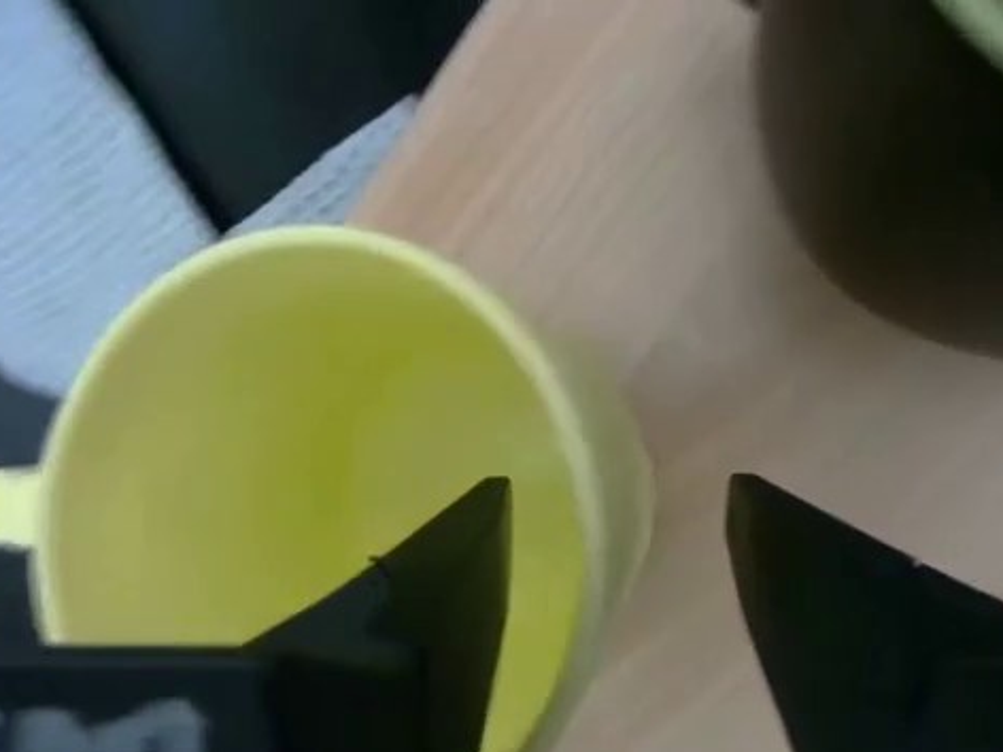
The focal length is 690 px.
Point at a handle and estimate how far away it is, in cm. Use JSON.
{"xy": [3, 502], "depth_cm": 11.4}
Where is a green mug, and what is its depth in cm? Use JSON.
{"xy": [999, 128], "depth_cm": 6.6}
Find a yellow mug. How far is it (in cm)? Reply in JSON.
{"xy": [315, 383], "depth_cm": 14.1}
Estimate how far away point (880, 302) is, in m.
0.117
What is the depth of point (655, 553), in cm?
17.2
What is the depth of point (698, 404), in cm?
17.2
